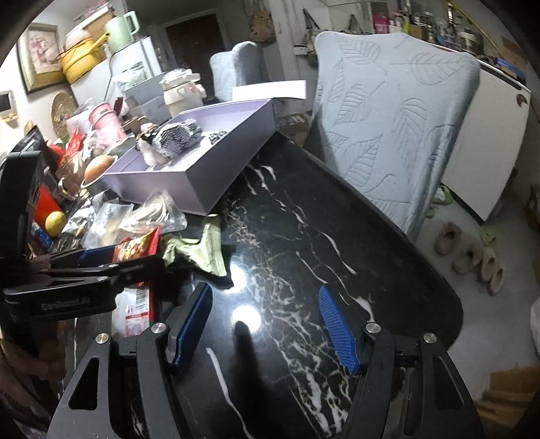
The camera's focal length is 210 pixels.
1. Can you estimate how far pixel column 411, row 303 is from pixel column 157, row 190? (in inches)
11.0
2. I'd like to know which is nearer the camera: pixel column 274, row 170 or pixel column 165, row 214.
pixel column 165, row 214
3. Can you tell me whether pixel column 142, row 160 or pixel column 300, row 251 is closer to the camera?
pixel column 300, row 251
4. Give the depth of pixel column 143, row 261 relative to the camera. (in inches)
5.6
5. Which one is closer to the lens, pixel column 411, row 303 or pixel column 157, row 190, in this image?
pixel column 411, row 303
